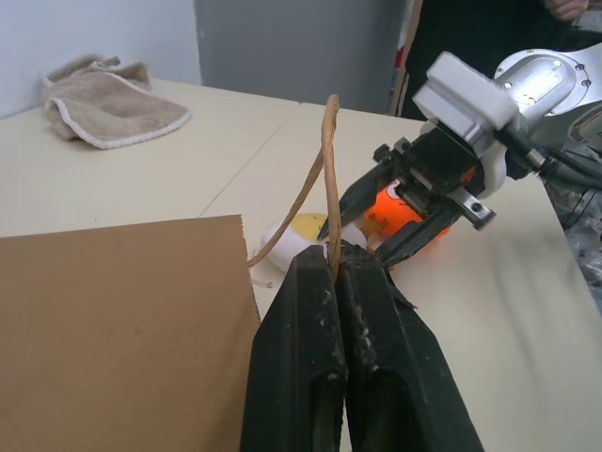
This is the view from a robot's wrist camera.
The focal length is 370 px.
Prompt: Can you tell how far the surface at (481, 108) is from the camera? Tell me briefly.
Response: Close to 6.5 inches.

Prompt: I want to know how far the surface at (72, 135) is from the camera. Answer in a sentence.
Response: I'd say 19.8 inches.

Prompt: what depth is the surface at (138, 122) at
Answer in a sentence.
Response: It's 21.5 inches away.

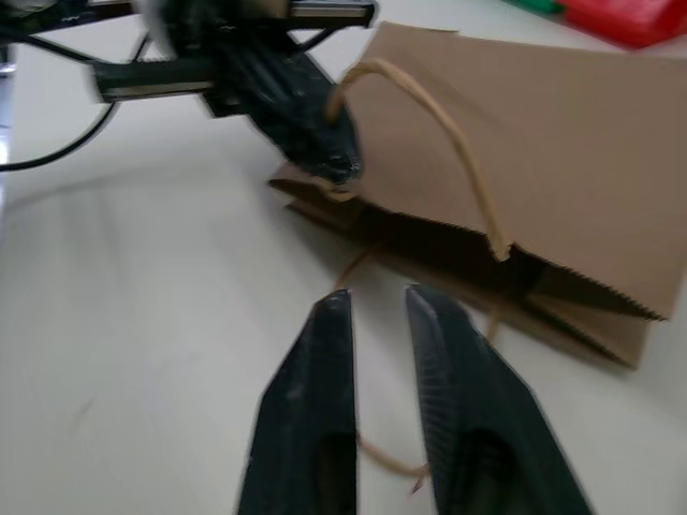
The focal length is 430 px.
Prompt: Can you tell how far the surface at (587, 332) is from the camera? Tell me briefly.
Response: Close to 7.1 inches.

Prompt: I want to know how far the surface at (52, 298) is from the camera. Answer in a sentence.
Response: I'd say 8.7 inches.

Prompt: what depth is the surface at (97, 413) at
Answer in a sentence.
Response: It's 7.0 inches away.

